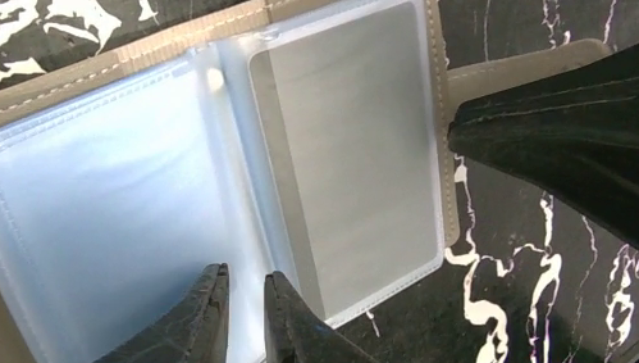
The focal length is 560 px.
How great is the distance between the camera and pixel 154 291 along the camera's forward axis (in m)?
0.132

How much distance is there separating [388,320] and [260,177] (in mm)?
93

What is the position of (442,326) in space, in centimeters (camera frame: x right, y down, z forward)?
(5.0, 6.0, 23.3)

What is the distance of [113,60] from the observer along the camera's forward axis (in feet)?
0.406

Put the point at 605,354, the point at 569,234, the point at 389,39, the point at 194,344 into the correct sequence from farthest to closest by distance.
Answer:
1. the point at 605,354
2. the point at 569,234
3. the point at 389,39
4. the point at 194,344

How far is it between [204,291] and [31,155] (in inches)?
1.83

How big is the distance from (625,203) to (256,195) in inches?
3.99

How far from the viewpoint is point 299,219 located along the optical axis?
0.157 m

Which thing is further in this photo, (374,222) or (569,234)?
(569,234)

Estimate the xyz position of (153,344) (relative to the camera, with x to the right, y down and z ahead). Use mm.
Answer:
(-28, 27, 88)

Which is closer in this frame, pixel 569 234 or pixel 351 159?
pixel 351 159

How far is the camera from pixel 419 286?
0.713 feet

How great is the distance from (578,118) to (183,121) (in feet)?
0.309

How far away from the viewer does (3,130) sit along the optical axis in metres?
0.105

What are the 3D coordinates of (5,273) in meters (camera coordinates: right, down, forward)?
(-0.064, 0.019, 0.106)

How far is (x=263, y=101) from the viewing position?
141 millimetres

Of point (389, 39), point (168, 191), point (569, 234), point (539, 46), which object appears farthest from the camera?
point (569, 234)

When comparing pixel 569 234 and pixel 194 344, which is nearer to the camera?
pixel 194 344

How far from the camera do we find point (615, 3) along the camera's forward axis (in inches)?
9.52

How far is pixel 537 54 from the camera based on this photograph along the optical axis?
0.218 m

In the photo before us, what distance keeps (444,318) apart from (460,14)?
0.388 ft

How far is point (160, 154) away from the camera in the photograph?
0.129m

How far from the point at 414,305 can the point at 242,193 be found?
0.330ft
